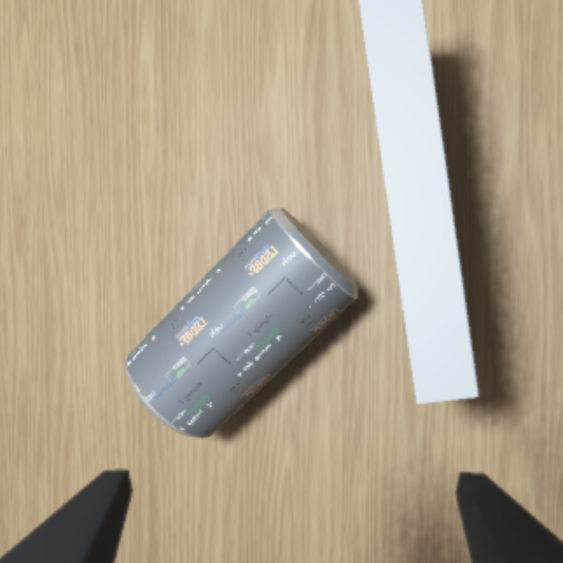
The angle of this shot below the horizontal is 75°.
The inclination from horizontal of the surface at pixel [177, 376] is 4°.
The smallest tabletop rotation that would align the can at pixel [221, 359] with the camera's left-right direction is 43°.
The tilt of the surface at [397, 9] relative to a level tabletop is 0°.
